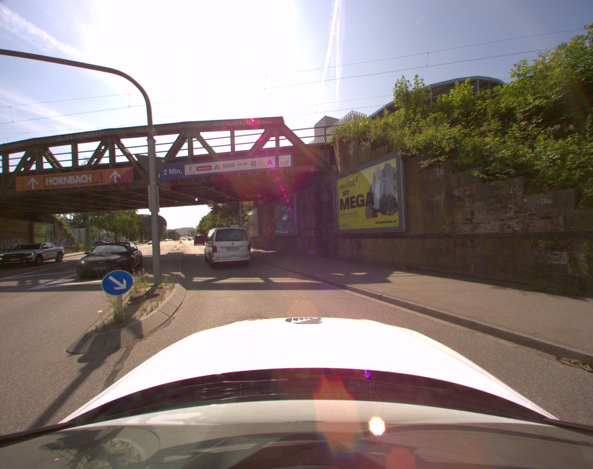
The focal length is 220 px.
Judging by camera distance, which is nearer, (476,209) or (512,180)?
(512,180)

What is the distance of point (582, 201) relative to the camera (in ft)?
14.8

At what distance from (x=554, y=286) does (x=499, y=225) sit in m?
1.65

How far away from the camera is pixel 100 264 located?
8896 mm

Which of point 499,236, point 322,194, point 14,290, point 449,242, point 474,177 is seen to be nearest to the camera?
point 499,236

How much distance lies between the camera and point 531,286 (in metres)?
4.82

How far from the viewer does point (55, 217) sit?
29.4 m

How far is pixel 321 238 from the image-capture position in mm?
12649

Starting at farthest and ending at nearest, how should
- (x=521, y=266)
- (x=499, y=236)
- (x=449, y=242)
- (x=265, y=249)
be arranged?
(x=265, y=249)
(x=449, y=242)
(x=499, y=236)
(x=521, y=266)

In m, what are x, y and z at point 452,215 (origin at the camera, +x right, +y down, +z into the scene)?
(4.49, -0.52, 6.55)

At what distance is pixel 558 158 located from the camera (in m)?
5.10

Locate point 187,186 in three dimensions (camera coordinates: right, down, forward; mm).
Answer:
(-8784, -3619, 17287)

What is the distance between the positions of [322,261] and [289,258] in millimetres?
2496

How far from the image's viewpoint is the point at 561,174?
4.87 meters

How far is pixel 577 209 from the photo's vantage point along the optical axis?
4.49m

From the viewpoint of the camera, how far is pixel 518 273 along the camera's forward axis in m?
5.25

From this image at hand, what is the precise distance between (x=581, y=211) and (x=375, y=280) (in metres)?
4.32

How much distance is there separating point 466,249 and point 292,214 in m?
10.6

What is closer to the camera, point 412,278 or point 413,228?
point 412,278

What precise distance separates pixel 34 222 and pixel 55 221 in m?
5.42

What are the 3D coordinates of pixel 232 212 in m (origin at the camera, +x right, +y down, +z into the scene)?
(-13.65, -4.03, 44.33)

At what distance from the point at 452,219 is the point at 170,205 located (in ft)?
85.6
